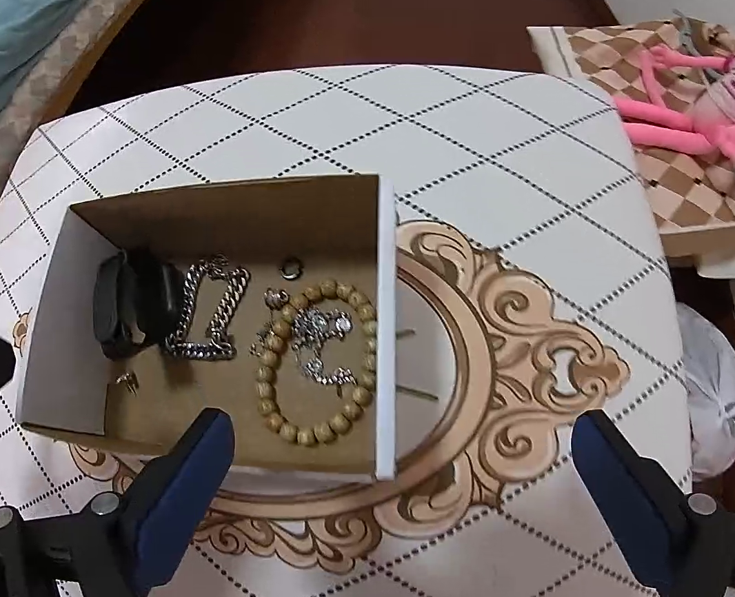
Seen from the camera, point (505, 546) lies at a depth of 18cm.
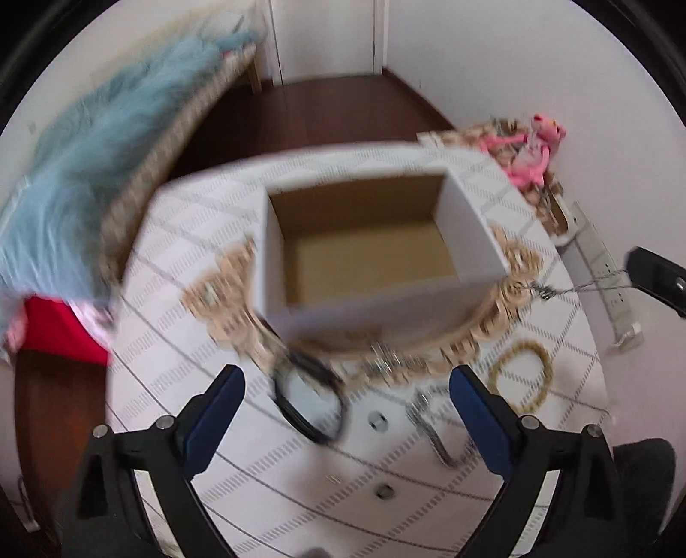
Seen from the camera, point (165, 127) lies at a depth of 46cm.
